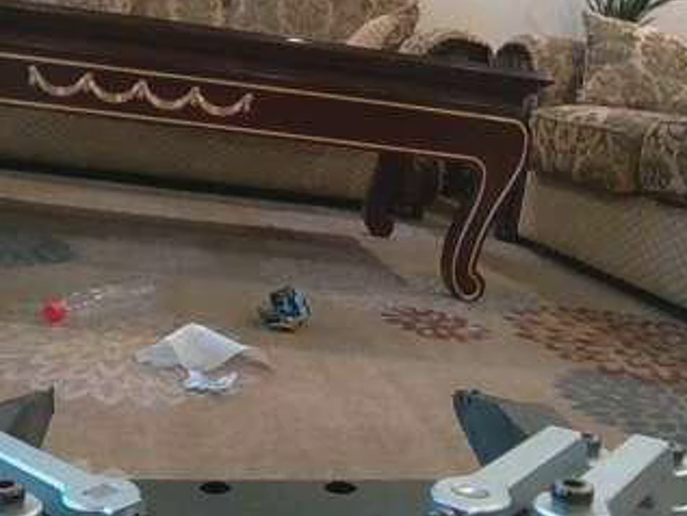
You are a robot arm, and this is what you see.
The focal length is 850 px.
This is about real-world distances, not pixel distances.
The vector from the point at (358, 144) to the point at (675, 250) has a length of 3 ft.
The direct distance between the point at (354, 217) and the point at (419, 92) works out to 4 ft.
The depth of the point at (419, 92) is 6 ft.
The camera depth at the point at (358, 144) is 6 ft.
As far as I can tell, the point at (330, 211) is 10 ft from the camera.
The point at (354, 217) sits 10 ft from the camera.
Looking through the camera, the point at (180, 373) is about 4 ft away.
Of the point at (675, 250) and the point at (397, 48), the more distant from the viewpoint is the point at (397, 48).
